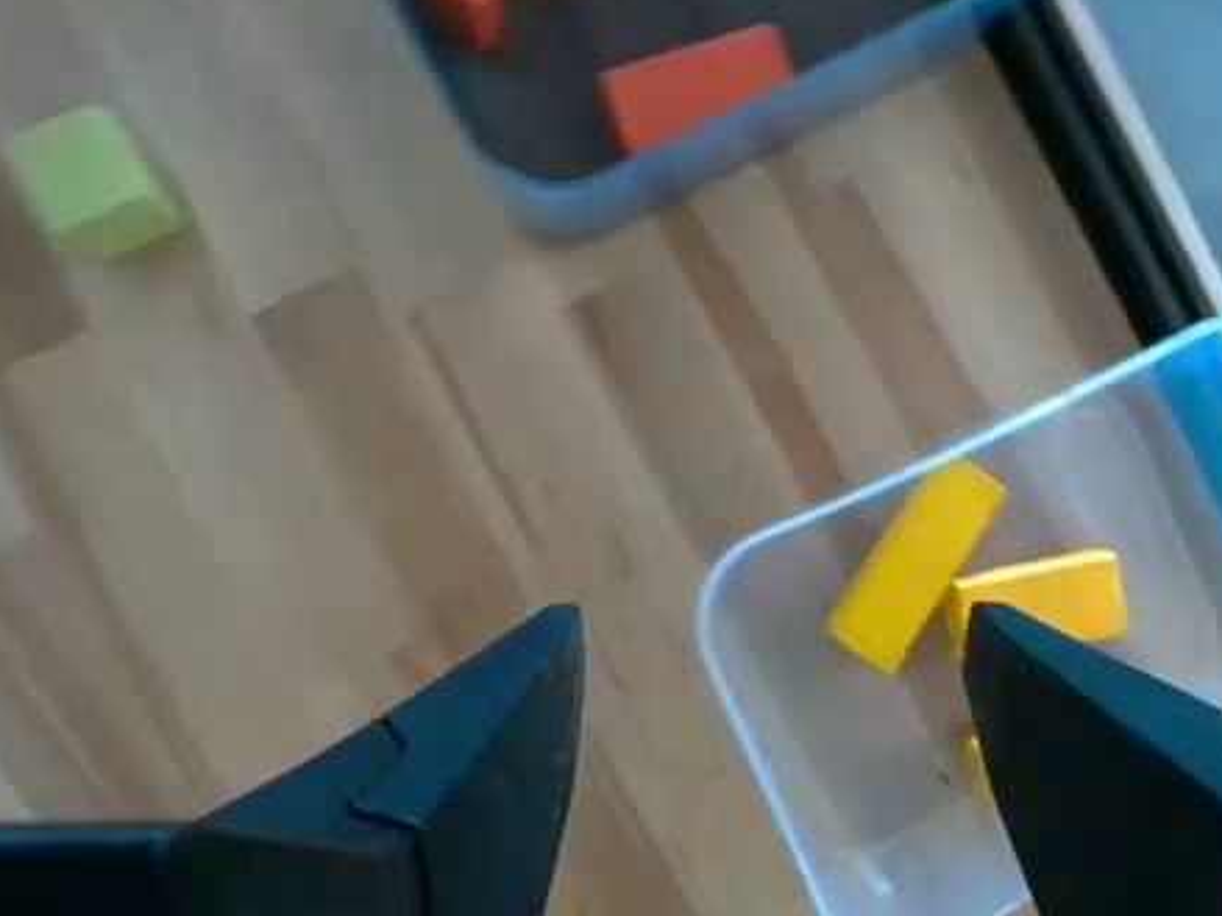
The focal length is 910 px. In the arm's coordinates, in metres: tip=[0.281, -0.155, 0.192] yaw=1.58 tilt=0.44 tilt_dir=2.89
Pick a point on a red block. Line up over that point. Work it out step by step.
Red block: at (672, 90)
Where the gripper would land: (661, 579)
Offset right in the picture ≈ 0.002 m
Offset up in the picture ≈ 0.164 m
Picture right, in the arm's axes = (cos(yaw), sin(yaw)) = (cos(1.58), sin(1.58)) = (-0.009, 1.000)
Picture up, in the arm's axes = (-sin(yaw), cos(yaw)) = (-1.000, -0.009)
Move = offset right × picture right + offset up × picture up = 0.002 × (-0.009, 1.000) + 0.164 × (-1.000, -0.009) = (-0.164, 0.001) m
Goal = tip + move = (0.281, -0.155) + (-0.164, 0.001) = (0.117, -0.154) m
Length of the move = √((-0.164)² + 0.001²) = 0.164 m
Lined up before moving (within 0.02 m)? 0.164 ≥ 0.02, so no
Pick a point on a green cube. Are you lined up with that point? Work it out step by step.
Green cube: at (90, 190)
Where the gripper would land: (661, 579)
Offset right in the picture ≈ -0.172 m
Offset up in the picture ≈ 0.115 m
Picture right, in the arm's axes = (cos(yaw), sin(yaw)) = (cos(1.58), sin(1.58)) = (-0.009, 1.000)
Picture up, in the arm's axes = (-sin(yaw), cos(yaw)) = (-1.000, -0.009)
Move = offset right × picture right + offset up × picture up = -0.172 × (-0.009, 1.000) + 0.115 × (-1.000, -0.009) = (-0.113, -0.173) m
Goal = tip + move = (0.281, -0.155) + (-0.113, -0.173) = (0.168, -0.328) m
Length of the move = √((-0.113)² + (-0.173)²) = 0.207 m
Lined up (within 0.02 m)? 0.207 ≥ 0.02, so no
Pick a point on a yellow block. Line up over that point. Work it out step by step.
Yellow block: at (883, 608)
Where the gripper would land: (661, 579)
Offset right in the picture ≈ 0.074 m
Offset up in the picture ≈ -0.010 m
Picture right, in the arm's axes = (cos(yaw), sin(yaw)) = (cos(1.58), sin(1.58)) = (-0.009, 1.000)
Picture up, in the arm's axes = (-sin(yaw), cos(yaw)) = (-1.000, -0.009)
Move = offset right × picture right + offset up × picture up = 0.074 × (-0.009, 1.000) + (-0.010) × (-1.000, -0.009) = (0.009, 0.074) m
Goal = tip + move = (0.281, -0.155) + (0.009, 0.074) = (0.290, -0.081) m
Length of the move = √(0.009² + 0.074²) = 0.075 m
Lined up before moving (within 0.02 m)? 0.075 ≥ 0.02, so no
